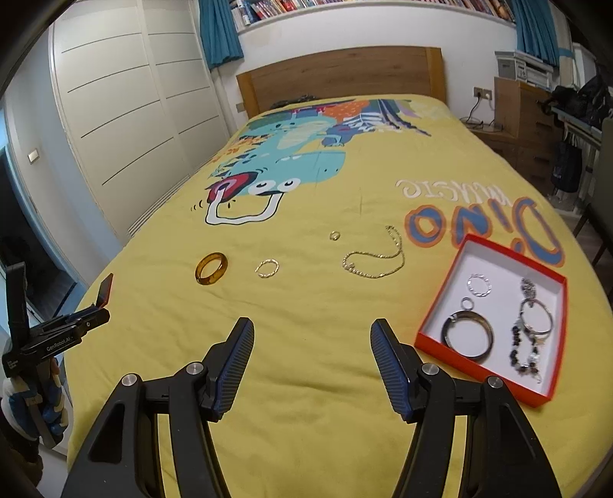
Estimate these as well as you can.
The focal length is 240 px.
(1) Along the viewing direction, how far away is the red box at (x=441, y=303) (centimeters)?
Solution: 28.0 cm
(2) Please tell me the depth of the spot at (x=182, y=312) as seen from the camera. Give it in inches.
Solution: 15.0 in
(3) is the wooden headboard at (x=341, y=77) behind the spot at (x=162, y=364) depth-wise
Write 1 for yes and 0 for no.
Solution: 1
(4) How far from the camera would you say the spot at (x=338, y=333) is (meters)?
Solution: 0.292 m
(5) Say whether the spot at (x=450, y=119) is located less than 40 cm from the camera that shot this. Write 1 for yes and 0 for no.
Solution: 0
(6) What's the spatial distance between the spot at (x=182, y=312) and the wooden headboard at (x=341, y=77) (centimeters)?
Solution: 173.7 cm
